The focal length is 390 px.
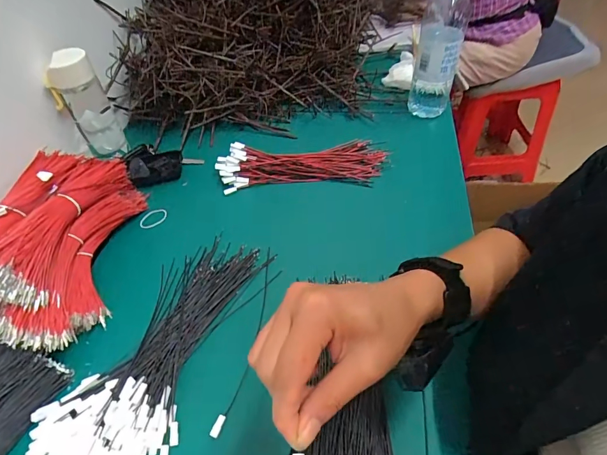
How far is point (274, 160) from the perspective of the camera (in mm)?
601

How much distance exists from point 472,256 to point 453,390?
0.12 meters

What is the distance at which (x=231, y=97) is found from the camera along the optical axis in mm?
673

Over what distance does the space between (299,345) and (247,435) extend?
195mm

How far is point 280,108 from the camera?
0.70 metres

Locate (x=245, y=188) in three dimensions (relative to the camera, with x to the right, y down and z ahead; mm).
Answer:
(-89, -59, 591)

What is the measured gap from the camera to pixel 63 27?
0.70 m

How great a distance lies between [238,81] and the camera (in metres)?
0.67

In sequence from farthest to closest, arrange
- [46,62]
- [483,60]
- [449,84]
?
[483,60]
[449,84]
[46,62]

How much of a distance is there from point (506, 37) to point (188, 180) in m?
1.09

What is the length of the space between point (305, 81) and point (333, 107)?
8.4cm

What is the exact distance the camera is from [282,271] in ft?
1.60

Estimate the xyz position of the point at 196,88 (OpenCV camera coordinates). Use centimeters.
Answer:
(-17.9, -23.2, 63.3)

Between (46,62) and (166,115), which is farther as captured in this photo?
(166,115)

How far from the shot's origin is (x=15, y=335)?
15.63 inches

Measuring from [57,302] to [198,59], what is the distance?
1.402 feet

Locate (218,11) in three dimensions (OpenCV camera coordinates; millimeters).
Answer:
(-152, -383, 673)

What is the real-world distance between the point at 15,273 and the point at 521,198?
1.20 m

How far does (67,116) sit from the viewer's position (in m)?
0.57

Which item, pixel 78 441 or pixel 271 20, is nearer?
pixel 78 441

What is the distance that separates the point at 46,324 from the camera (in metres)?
0.41

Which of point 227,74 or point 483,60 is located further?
point 483,60

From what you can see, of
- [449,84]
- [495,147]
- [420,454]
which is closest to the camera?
[420,454]
